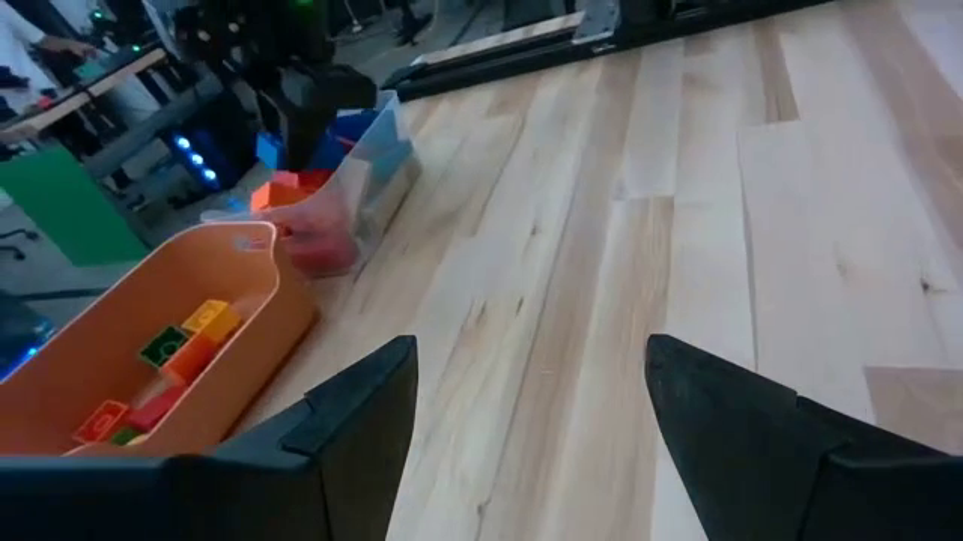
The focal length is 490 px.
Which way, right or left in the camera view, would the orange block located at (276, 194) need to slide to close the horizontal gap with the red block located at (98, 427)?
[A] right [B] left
[B] left
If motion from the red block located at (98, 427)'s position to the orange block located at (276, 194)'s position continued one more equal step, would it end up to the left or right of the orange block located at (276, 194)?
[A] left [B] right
[B] right
